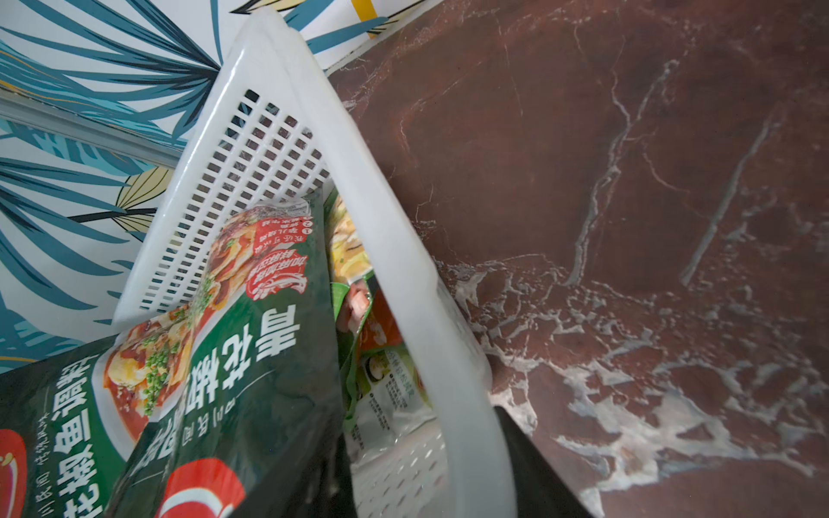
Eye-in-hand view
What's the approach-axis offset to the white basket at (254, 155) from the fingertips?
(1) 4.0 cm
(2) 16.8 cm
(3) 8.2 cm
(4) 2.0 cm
2
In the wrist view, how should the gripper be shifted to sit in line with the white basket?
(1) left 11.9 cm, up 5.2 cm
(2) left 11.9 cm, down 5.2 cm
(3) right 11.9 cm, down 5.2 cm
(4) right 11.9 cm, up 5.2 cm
1
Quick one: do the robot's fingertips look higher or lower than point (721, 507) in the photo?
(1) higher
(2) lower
1
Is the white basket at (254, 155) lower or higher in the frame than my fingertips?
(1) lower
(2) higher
2
